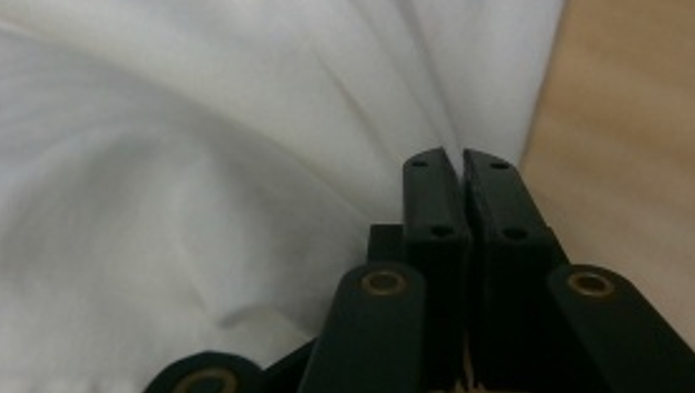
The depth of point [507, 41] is 14 centimetres.
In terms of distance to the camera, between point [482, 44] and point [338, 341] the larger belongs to point [482, 44].
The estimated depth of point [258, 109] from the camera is 14 centimetres.
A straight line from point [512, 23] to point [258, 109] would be 7 centimetres long.
